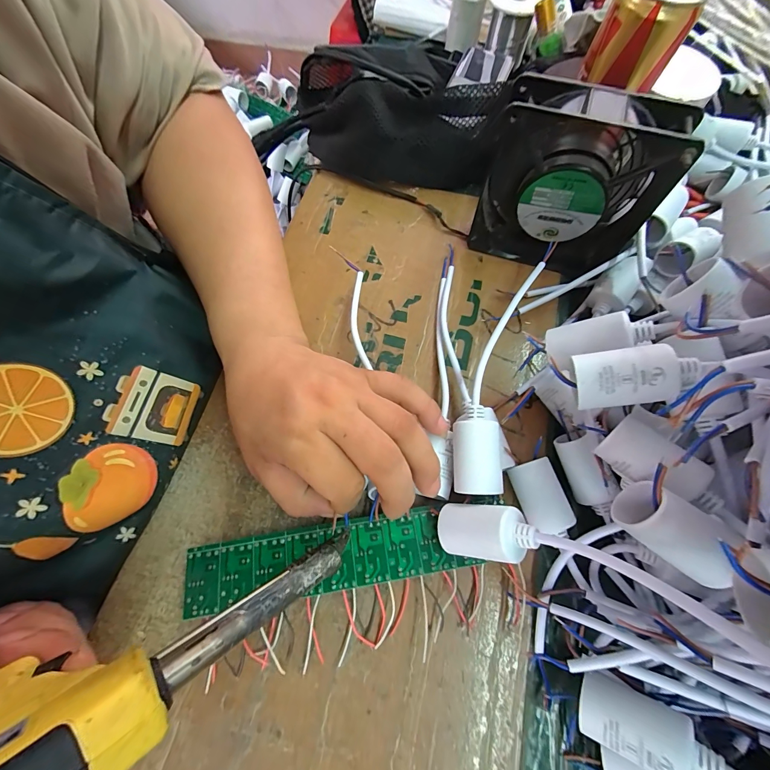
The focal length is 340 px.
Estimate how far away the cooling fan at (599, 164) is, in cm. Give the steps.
Edge pixels: (504, 112), (693, 165)
Physical size ≈ 15.3 cm
Size in pixels = √((693 − 504)² + (165 − 112)²) = 196 px
Depth = focal length × physical size / size in pixels = 340 × 15.3 / 196 = 26.5 cm
